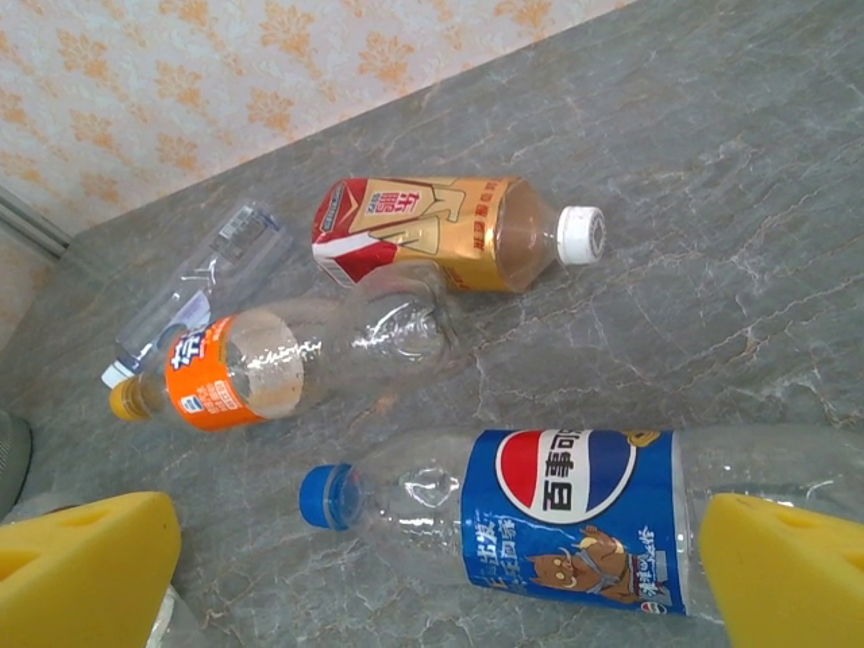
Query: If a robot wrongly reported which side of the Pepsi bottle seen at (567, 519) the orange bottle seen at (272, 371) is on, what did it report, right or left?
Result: Right.
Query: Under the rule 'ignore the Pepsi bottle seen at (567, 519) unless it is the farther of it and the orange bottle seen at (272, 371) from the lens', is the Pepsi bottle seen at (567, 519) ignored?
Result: Yes.
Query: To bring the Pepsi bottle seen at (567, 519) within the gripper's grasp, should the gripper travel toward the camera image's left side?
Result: No.
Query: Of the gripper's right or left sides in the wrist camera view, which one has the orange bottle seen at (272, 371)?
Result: Left.
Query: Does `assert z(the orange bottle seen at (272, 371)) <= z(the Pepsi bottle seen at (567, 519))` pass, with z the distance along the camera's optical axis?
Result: No.
